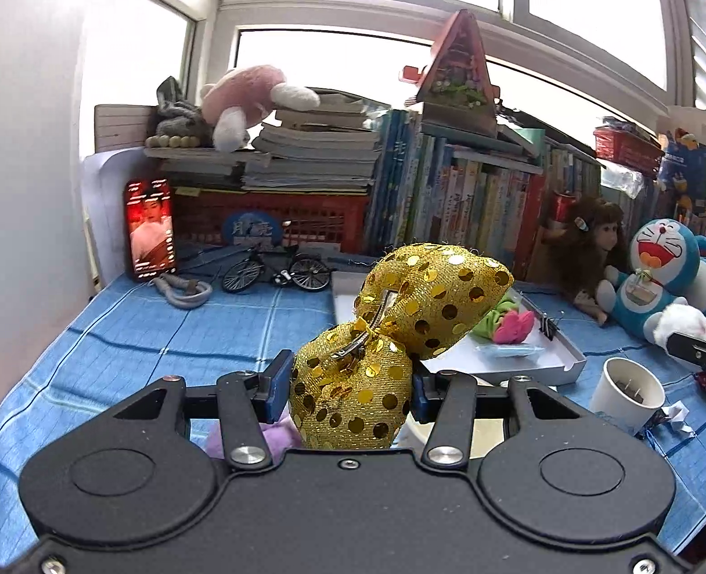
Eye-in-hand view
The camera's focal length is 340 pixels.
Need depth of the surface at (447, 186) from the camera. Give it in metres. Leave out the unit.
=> 0.601
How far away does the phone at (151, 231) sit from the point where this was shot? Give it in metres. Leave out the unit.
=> 0.463
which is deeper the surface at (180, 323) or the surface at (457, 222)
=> surface at (457, 222)
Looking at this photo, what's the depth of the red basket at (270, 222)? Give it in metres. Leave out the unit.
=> 0.555
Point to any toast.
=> no toast visible
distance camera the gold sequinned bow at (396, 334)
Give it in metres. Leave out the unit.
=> 0.127
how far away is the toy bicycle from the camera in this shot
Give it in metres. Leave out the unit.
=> 0.519
